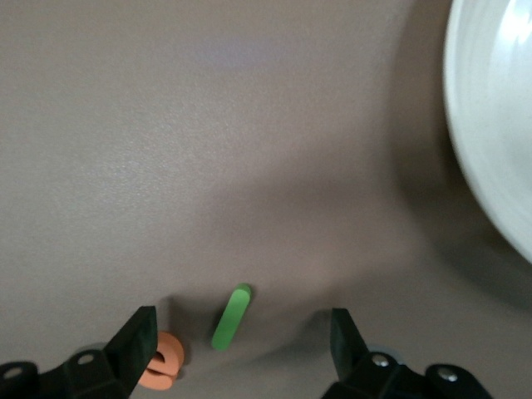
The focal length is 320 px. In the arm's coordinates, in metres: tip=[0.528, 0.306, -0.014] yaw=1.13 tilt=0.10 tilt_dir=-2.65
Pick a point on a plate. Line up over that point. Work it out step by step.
Plate: pixel (488, 41)
Where the gripper would land: (246, 317)
Error right in the picture: about 0.106 m
Error up in the picture: about 0.126 m
Picture right, in the arm's axes = (cos(yaw), sin(yaw)) = (cos(1.13), sin(1.13)) = (0.427, 0.904)
Picture up, in the arm's axes = (-sin(yaw), cos(yaw)) = (-0.904, 0.427)
Move = error right * picture right + error up * picture up = 0.106 * (0.427, 0.904) + 0.126 * (-0.904, 0.427) = (-0.069, 0.150) m
Target = tip + move = (0.528, 0.306) + (-0.069, 0.150) = (0.459, 0.456) m
Length of the move = sqrt((-0.069)^2 + 0.150^2) = 0.165 m
Lined up already (within 0.02 m)? 0.165 >= 0.02, so no
